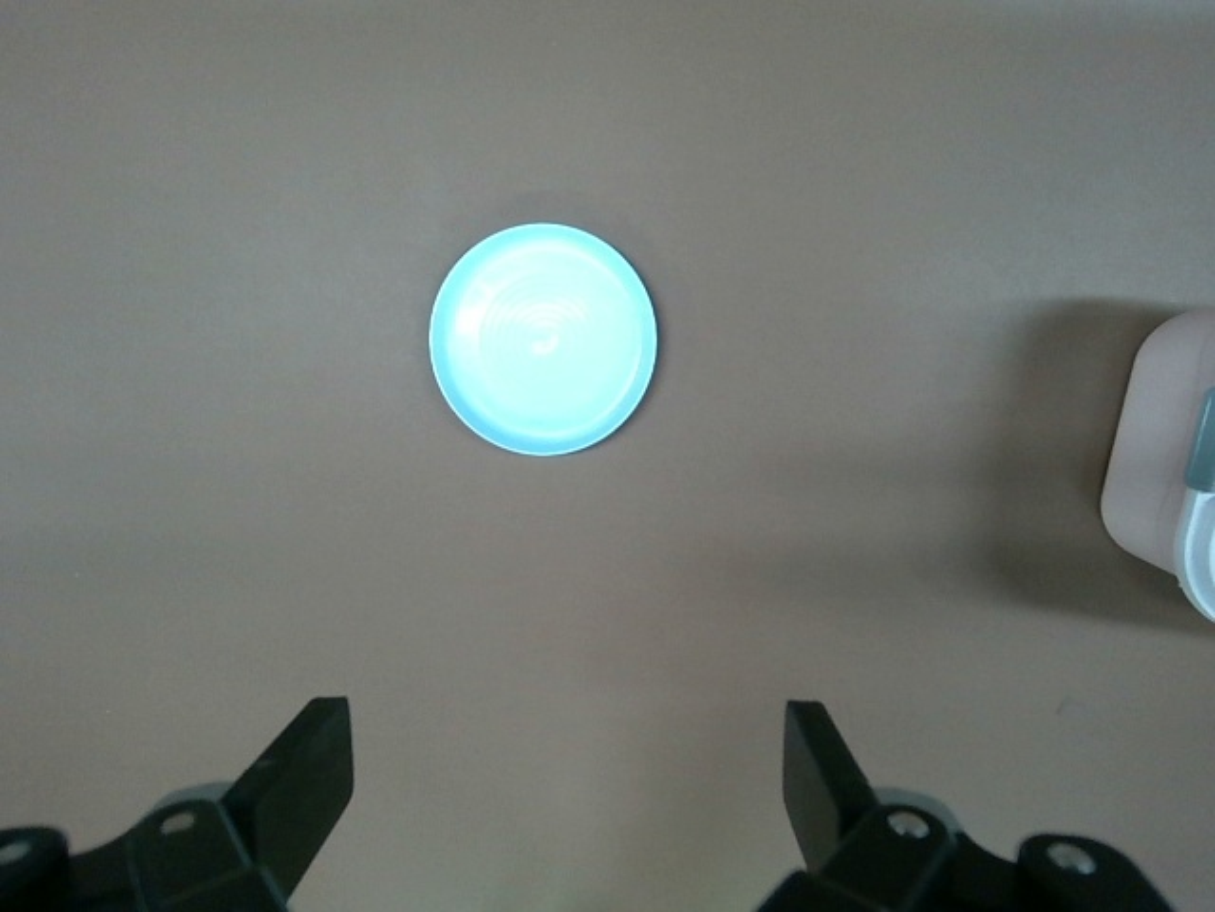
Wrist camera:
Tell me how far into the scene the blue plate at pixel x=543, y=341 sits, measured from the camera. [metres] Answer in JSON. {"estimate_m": 0.604}
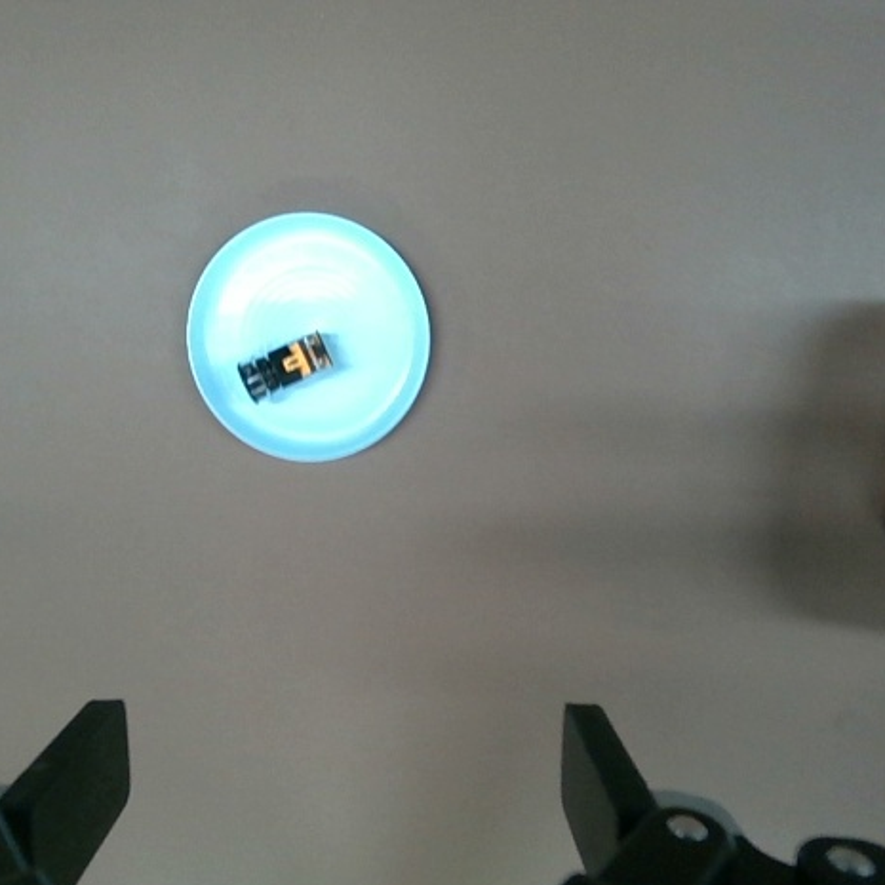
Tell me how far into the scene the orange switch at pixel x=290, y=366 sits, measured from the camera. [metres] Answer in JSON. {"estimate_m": 0.542}
